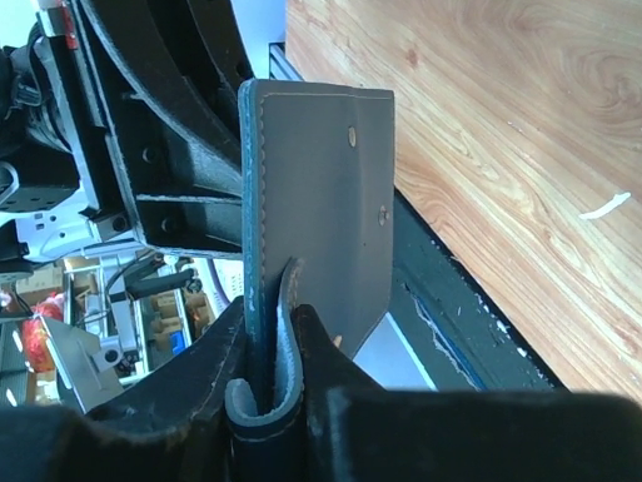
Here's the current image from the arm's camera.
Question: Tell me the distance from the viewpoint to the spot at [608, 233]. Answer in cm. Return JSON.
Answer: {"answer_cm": 27.3}

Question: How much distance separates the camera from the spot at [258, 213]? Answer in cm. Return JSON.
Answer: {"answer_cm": 12.4}

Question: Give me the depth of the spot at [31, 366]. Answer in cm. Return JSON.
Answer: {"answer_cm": 427.4}

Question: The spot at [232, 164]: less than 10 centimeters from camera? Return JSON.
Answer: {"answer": false}

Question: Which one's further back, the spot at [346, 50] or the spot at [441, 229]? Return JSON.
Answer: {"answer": "spot at [346, 50]"}

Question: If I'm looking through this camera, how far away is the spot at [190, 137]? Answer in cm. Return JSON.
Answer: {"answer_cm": 18.2}

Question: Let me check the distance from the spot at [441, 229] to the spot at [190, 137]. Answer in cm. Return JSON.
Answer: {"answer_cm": 28.3}

